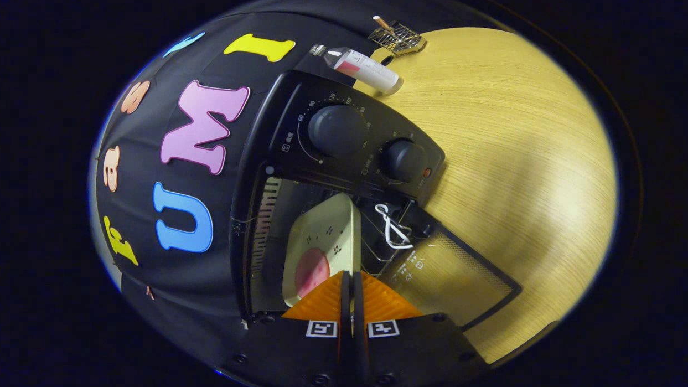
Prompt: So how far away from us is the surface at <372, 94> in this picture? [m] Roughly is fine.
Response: 0.38 m.

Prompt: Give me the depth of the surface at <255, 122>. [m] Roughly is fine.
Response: 0.09 m.

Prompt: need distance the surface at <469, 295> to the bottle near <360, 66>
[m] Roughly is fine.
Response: 0.41 m.

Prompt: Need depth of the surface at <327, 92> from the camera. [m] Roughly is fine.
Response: 0.09 m.

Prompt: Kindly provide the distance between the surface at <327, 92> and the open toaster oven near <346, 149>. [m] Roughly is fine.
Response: 0.04 m.

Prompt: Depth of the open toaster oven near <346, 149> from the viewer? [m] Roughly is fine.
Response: 0.10 m.

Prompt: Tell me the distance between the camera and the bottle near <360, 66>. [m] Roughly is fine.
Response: 0.24 m.

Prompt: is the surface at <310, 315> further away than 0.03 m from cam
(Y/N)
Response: Y.

